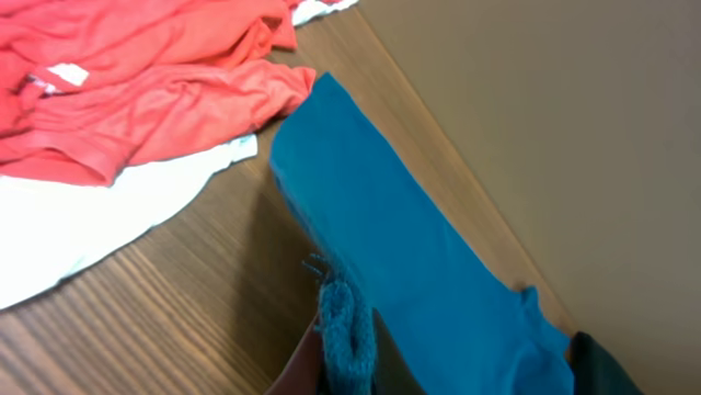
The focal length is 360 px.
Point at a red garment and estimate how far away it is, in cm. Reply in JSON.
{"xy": [159, 116], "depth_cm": 30.3}
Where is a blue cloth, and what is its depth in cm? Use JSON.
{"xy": [480, 345], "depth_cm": 51.1}
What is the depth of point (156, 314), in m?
0.267
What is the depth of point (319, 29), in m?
0.503
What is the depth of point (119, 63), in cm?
28.4
